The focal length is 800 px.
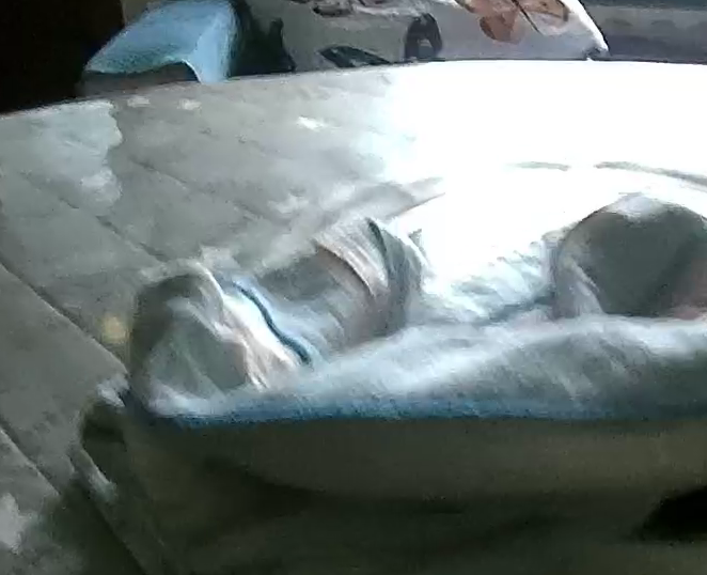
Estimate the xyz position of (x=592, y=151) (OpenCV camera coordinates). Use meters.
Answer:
(0.135, -0.081, 0.440)

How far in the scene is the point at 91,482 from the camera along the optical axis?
9.55 inches

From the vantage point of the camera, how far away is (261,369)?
0.186m

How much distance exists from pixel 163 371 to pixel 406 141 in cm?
31.6

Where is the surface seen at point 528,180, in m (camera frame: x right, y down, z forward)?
(0.090, -0.057, 0.409)

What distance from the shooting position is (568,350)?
0.188m

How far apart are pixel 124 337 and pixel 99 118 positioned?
0.311m

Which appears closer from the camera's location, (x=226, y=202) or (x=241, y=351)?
(x=241, y=351)

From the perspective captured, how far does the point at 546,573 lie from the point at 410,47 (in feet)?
4.500

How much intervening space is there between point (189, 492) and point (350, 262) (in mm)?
100

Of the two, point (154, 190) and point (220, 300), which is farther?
point (154, 190)

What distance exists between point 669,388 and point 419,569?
0.076 meters

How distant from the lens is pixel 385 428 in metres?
0.169

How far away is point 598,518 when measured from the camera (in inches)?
8.01

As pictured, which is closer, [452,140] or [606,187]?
[606,187]

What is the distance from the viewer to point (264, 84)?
0.589m

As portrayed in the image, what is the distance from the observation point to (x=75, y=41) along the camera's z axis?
2105mm

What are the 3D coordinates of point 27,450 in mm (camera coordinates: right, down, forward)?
(-117, 55, 265)

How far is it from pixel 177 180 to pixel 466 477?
0.319 meters

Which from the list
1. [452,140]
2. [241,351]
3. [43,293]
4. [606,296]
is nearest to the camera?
[241,351]

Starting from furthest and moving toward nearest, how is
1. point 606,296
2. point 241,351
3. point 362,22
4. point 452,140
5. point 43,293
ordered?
1. point 362,22
2. point 452,140
3. point 43,293
4. point 606,296
5. point 241,351

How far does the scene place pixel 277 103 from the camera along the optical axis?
547 millimetres

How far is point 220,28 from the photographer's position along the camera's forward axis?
143.6 cm
